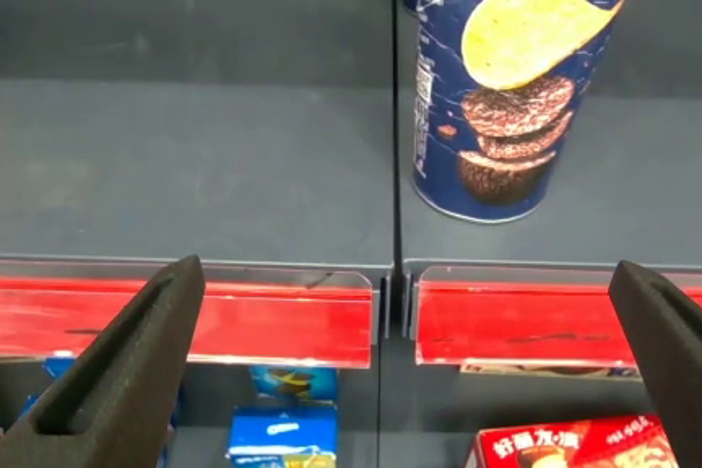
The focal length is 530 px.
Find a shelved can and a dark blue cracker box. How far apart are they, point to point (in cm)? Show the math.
Shelved can: at (511, 51), depth ≈ 19.8 cm
Dark blue cracker box: at (283, 437), depth ≈ 48.1 cm
Gap across the image ≈ 26.1 cm
Depth gap = 48.1 − 19.8 = 28.3 cm
Total distance = √(gap across the image² + depth gap²) = √(26.1² + 28.3²) = 38.5 cm
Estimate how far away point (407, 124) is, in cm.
30.3
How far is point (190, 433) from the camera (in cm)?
59.5
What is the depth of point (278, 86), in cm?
32.1
